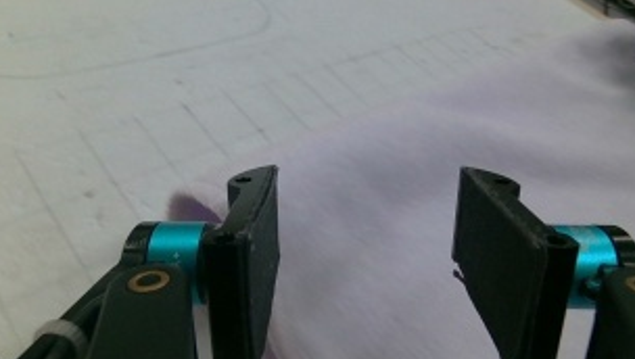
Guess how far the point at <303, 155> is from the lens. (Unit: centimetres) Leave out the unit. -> 16.4
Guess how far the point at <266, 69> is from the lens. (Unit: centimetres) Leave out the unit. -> 20.6
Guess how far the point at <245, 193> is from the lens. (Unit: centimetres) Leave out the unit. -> 8.7
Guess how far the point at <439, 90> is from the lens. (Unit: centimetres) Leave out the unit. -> 22.9
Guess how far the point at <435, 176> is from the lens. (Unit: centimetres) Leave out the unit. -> 18.4
